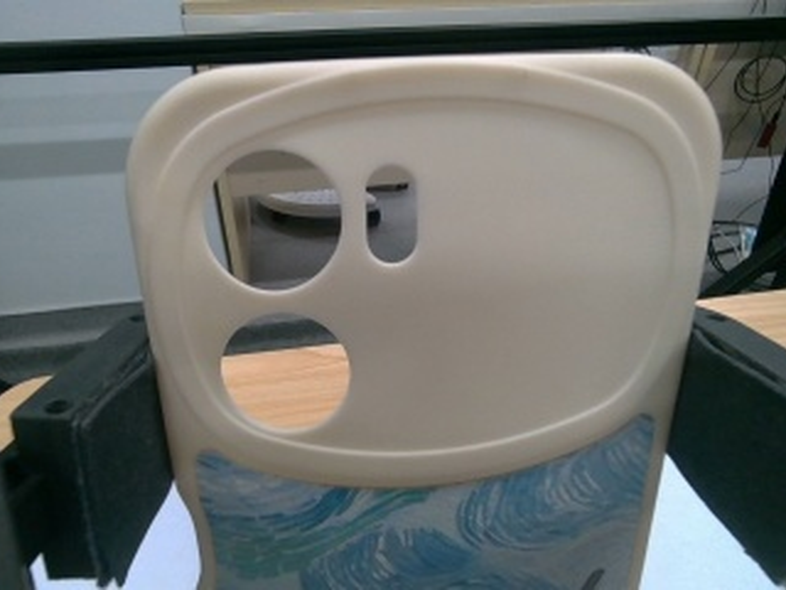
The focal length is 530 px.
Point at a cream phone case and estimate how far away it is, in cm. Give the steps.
Location: (458, 269)
Edge pixels: (148, 322), (691, 322)
Span in pixels = 691 − 148 = 543 px
Physical span ≈ 7.8 cm
Depth = focal length × physical span / span in pixels = 530 × 7.8 / 543 = 7.6 cm
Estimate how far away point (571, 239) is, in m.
0.071
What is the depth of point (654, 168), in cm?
7.0
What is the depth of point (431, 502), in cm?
7.9
